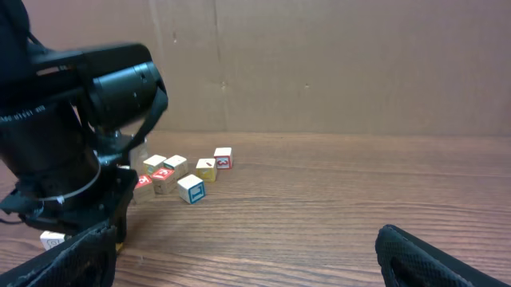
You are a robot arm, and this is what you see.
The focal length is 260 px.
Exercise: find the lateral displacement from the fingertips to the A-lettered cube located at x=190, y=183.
9.8cm left.

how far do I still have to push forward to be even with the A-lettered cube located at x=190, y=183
26.3cm.

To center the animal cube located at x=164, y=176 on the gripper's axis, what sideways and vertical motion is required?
14.9cm left, then 15.6cm down.

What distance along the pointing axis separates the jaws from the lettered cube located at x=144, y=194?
26.5cm.

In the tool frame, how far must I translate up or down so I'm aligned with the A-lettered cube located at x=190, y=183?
15.2cm down.

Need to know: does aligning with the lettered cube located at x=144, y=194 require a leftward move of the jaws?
Yes.

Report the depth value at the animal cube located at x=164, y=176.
42.5cm.

